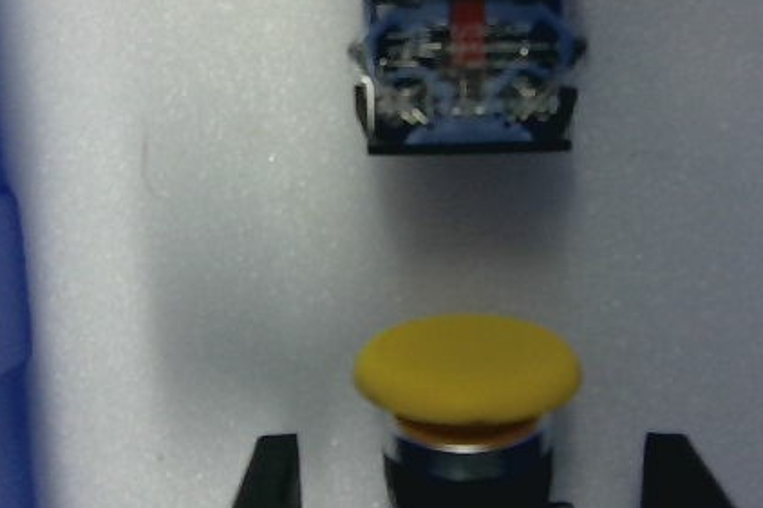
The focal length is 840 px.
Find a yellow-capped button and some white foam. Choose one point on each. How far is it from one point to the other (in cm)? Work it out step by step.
Yellow-capped button: pixel (458, 367), depth ≈ 13.9 cm
White foam: pixel (221, 244), depth ≈ 16.1 cm
Offset across the image ≈ 4.8 cm
Depth offset = 16.1 − 13.9 = 2.2 cm
Distance = √(offset across the image² + depth offset²) = √(4.8² + 2.2²) = 5.3 cm
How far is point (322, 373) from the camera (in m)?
0.164
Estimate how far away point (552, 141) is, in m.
0.132
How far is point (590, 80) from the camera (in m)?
0.159
